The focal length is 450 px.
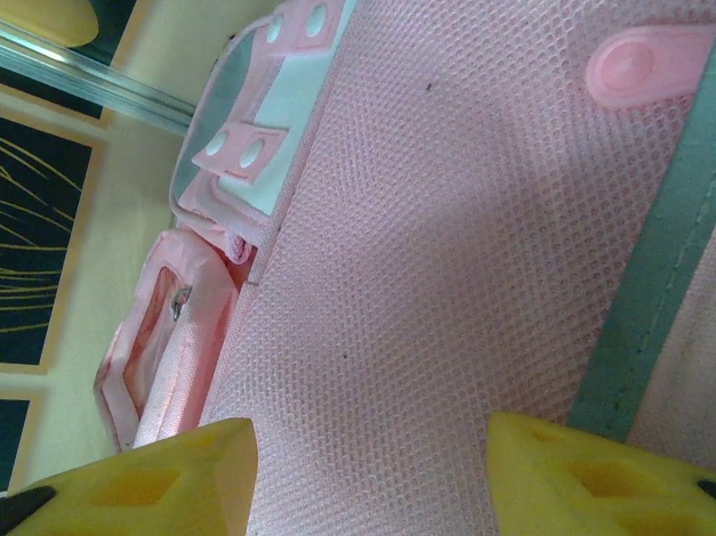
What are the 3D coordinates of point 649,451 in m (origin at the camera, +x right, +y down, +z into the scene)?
(0.051, 0.032, 0.077)

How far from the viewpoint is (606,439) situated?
77 millimetres

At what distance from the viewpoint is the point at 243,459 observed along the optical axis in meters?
0.085

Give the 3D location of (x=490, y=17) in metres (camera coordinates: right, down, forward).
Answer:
(0.031, -0.059, 0.106)

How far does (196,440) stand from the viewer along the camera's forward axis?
0.079 meters

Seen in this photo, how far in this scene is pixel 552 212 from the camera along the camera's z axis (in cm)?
9.3

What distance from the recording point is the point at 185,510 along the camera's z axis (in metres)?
0.060

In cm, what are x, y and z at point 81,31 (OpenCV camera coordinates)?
(-35.2, -30.2, 57.5)

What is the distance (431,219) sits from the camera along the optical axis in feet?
0.358

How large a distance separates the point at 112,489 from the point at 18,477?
63.7cm

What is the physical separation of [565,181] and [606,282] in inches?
0.87

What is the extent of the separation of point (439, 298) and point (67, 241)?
64.7cm

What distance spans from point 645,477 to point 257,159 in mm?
148

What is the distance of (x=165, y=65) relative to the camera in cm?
61.8

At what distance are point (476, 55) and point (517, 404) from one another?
0.080 m

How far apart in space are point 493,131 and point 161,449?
93 mm

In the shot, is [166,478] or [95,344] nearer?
[166,478]

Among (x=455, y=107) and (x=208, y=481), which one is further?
(x=455, y=107)

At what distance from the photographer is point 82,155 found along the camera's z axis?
2.071 ft

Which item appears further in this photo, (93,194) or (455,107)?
(93,194)

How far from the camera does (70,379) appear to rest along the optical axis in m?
0.581

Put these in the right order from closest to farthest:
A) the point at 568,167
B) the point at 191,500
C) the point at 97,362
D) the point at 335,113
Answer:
the point at 191,500 → the point at 568,167 → the point at 335,113 → the point at 97,362

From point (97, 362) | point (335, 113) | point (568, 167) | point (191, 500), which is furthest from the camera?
point (97, 362)
